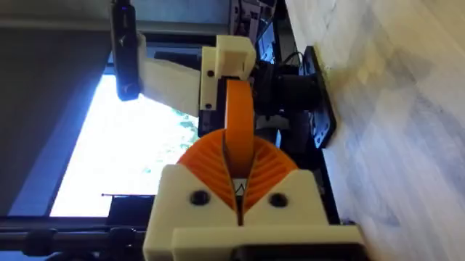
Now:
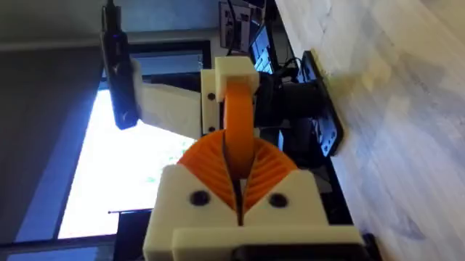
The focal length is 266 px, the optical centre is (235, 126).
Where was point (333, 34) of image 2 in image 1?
[336, 29]
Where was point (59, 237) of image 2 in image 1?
[51, 214]
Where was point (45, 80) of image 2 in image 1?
[51, 59]
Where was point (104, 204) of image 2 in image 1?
[99, 187]
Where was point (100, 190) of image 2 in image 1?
[96, 173]
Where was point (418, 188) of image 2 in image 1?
[399, 176]
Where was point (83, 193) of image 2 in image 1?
[79, 175]
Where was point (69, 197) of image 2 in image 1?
[64, 176]
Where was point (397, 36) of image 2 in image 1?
[393, 30]
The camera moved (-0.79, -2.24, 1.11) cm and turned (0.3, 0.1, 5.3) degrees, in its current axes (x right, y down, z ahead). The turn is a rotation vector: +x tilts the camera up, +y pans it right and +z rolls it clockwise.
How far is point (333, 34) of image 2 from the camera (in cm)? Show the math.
In image 1: (336, 29)
Lens distortion: small
With the camera's turn undone = (336, 29) rotated by (-0.3, -0.1, -5.3) degrees = (326, 22)
Shift in y = 22 - 34 = -12 px
Pixels from centre = 22 - 126 = -104 px
Depth = (focal length · move down - pixels from centre · move ahead) / shift = (266 · (-2.24) - (-104) · 1.11) / (-12) = (-595.84 - (-115.44)) / (-12) = -480.4 / (-12) = 40.0 cm
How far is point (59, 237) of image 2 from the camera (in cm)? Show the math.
In image 1: (51, 214)
Lens distortion: small
With the camera's turn undone = (51, 214) rotated by (-0.3, -0.1, -5.3) degrees = (59, 232)
Shift in y = 232 - 237 = -5 px, too small to triangulate
Depth ≈ 187.8 cm
